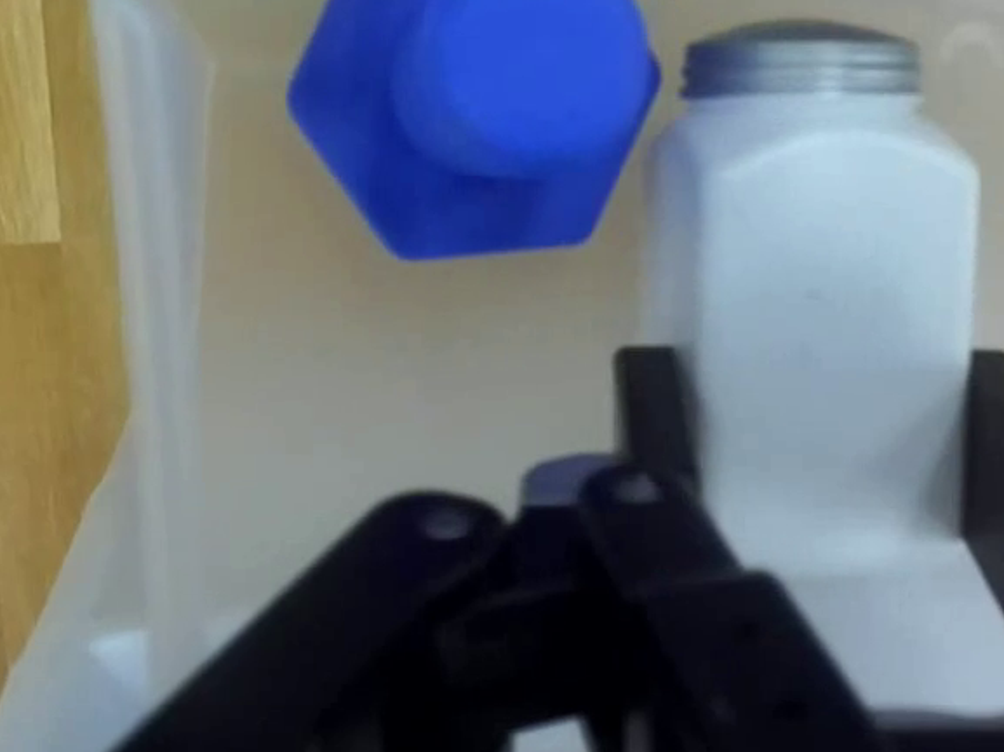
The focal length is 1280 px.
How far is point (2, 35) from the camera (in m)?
0.37
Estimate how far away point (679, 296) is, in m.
0.16
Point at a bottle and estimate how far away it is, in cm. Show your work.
Pixel: (811, 249)
Opposite edges: (795, 570), (823, 22)
Size in the image = √((823 - 795)² + (570 - 22)²) = 549 px
Physical size ≈ 6.8 cm
Depth = focal length · physical size / size in the image = 1280 · 6.8 / 549 = 15.9 cm
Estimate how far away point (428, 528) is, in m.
0.12
